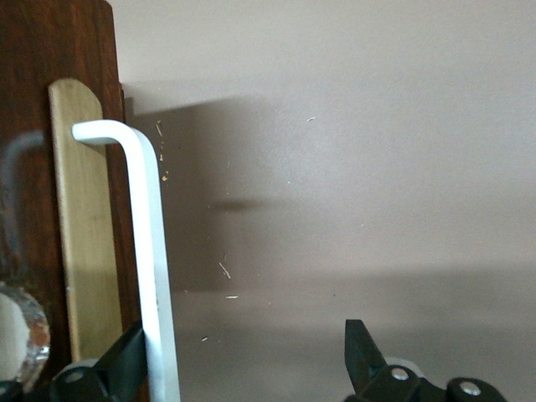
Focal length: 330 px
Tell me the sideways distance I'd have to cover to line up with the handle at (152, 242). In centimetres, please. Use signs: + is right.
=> -3.9
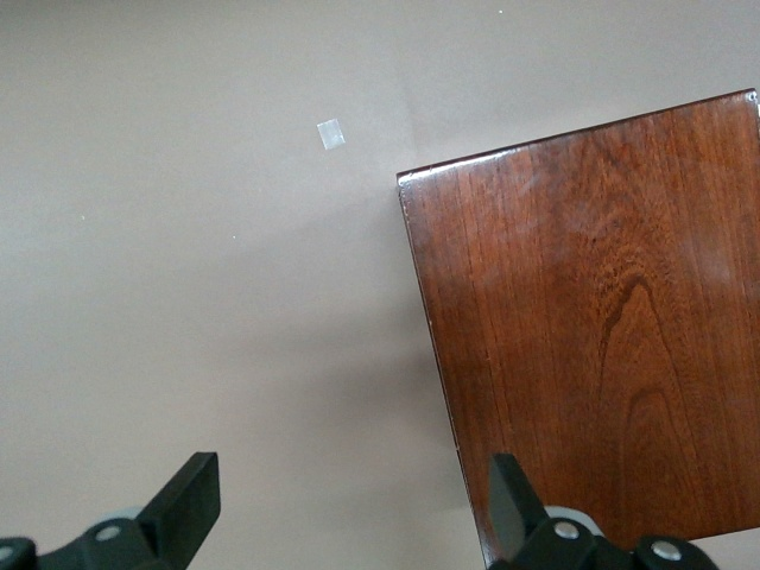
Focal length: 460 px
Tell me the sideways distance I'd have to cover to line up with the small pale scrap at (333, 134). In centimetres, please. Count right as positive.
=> -4.8
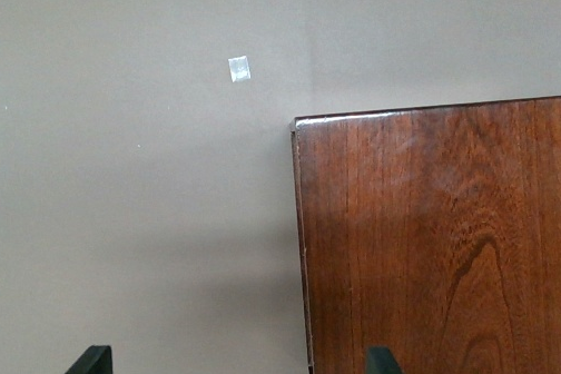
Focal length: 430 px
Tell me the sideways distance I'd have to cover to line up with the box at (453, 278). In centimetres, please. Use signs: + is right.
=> +17.1
